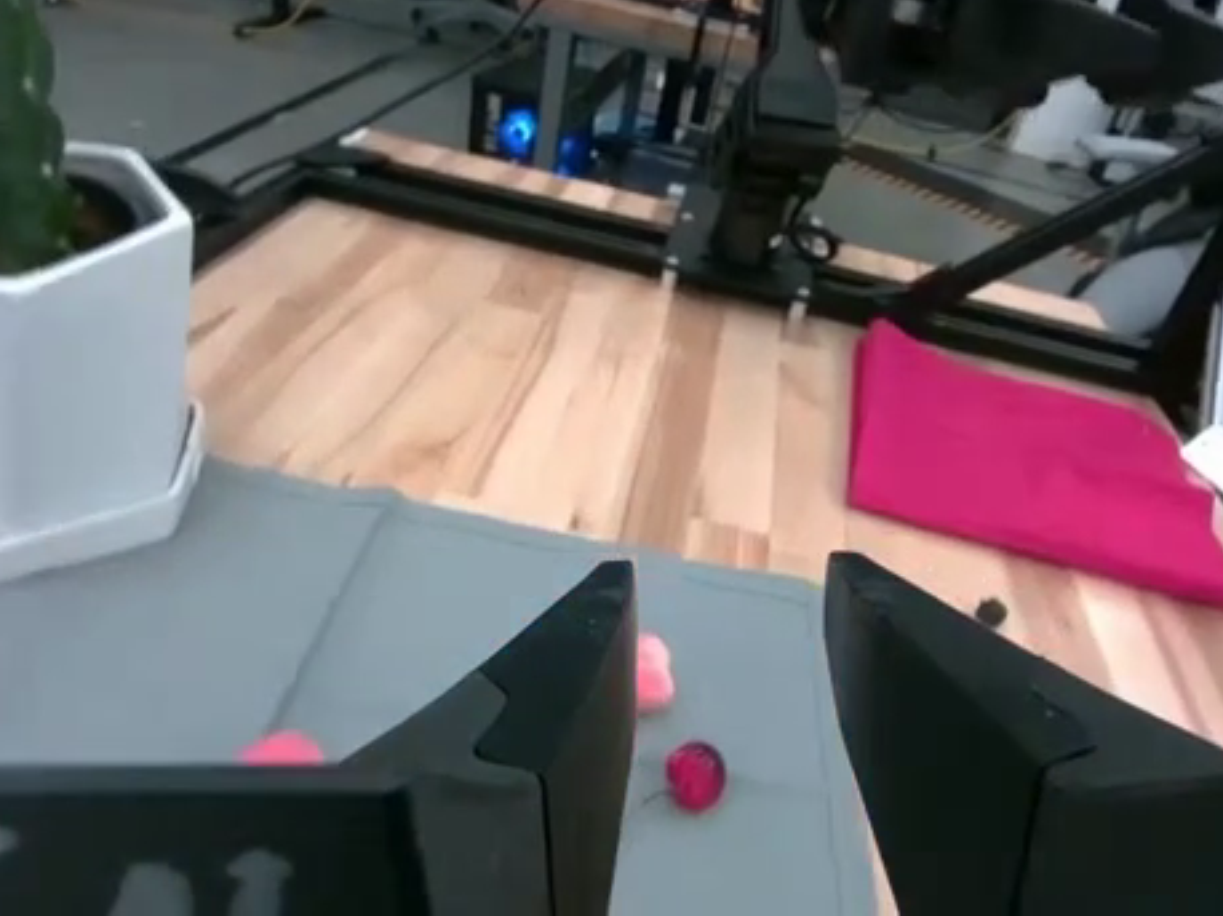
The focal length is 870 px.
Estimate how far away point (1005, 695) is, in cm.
6.8
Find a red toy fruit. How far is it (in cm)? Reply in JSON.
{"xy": [695, 767], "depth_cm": 32.4}
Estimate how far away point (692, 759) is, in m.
0.33
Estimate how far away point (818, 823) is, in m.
0.33
